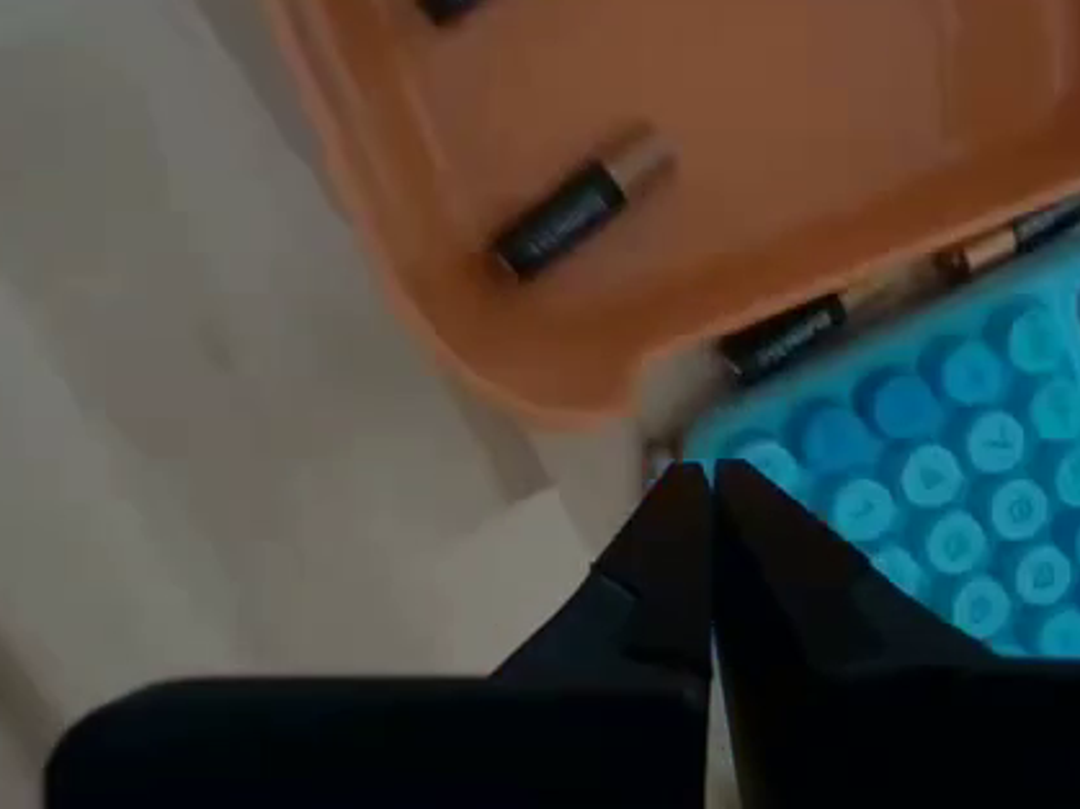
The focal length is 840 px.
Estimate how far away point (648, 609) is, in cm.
6.6
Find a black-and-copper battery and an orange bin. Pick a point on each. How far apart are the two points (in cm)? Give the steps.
Black-and-copper battery: at (632, 166), depth ≈ 21.0 cm
Orange bin: at (906, 50), depth ≈ 22.0 cm
Difference across the image ≈ 8.0 cm
Depth difference = 22.0 - 21.0 = 1.0 cm
Straight-line distance = √(difference across the image² + depth difference²) = √(8.0² + 1.0²) = 8.1 cm
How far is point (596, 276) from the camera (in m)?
0.212
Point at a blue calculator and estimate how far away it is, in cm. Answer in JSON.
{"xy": [1032, 444], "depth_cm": 21.2}
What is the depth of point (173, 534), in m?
0.200
